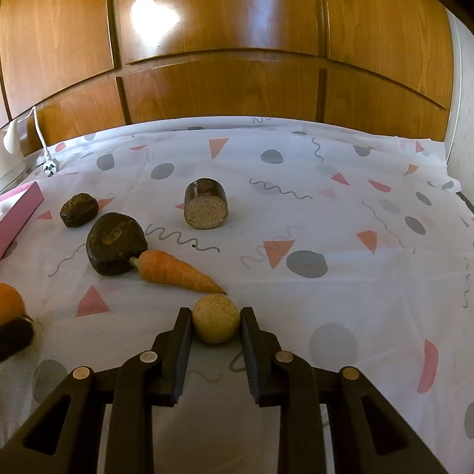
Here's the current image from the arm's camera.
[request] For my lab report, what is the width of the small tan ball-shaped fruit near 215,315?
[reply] About 0.023m.
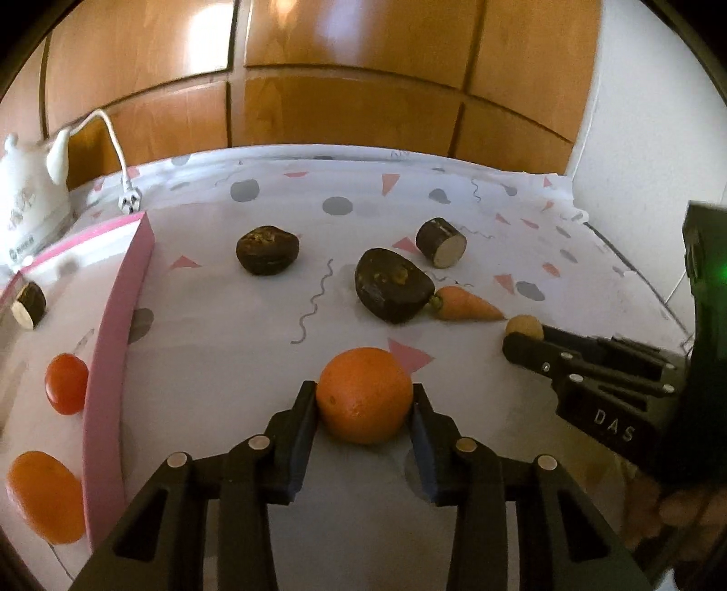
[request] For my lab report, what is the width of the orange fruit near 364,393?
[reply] About 0.037m.
